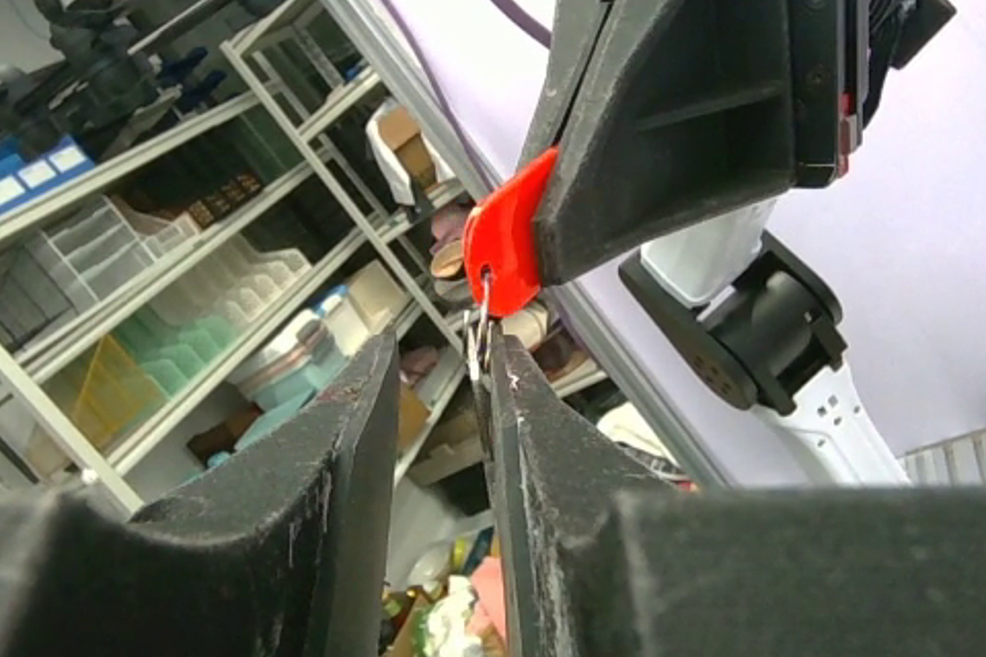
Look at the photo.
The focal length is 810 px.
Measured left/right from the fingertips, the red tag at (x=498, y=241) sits 10 millimetres to the right.
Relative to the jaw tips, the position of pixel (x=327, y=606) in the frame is lower.
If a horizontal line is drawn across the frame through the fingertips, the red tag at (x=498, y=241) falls above it.
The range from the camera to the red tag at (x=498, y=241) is 141 millimetres.
